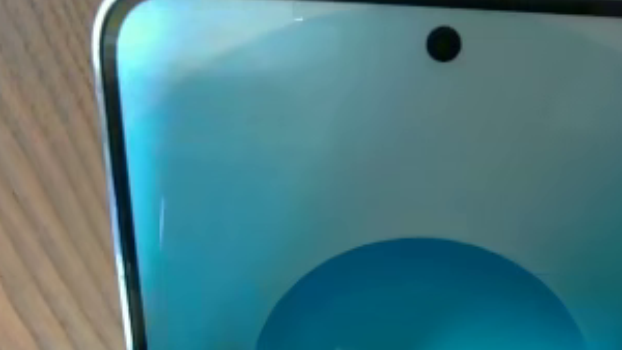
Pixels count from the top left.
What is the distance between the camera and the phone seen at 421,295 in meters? ~0.076 m
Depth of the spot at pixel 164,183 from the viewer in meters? ~0.078 m
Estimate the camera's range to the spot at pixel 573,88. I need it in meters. ~0.068 m
